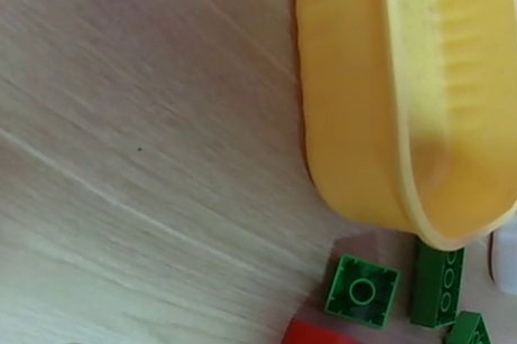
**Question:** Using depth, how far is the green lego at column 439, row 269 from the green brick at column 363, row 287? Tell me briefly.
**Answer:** They're about 7.5 cm apart.

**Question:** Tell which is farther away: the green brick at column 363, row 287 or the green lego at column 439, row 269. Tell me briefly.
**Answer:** That's the green lego.

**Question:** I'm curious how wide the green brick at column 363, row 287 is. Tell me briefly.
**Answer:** It's about 3.2 cm across.

